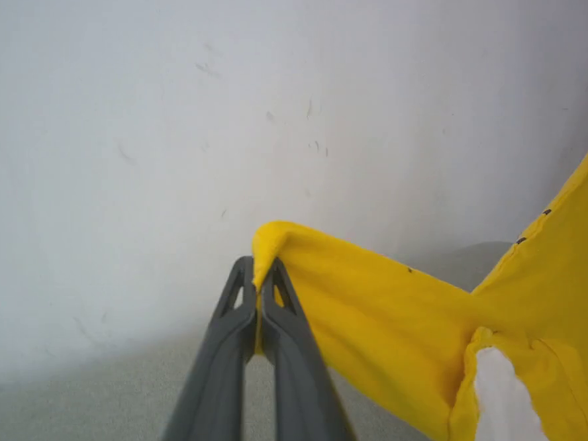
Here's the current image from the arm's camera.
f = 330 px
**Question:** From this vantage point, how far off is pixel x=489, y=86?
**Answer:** 598 millimetres.

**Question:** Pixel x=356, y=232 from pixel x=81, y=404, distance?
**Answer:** 477 millimetres.

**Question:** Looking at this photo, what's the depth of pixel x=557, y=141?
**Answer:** 741 millimetres.

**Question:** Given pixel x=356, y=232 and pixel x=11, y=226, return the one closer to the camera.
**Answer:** Pixel x=11, y=226.

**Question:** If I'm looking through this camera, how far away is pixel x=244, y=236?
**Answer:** 519 millimetres.

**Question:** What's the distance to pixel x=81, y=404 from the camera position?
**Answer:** 335 millimetres.

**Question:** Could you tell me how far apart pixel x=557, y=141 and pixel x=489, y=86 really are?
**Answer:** 280 millimetres.

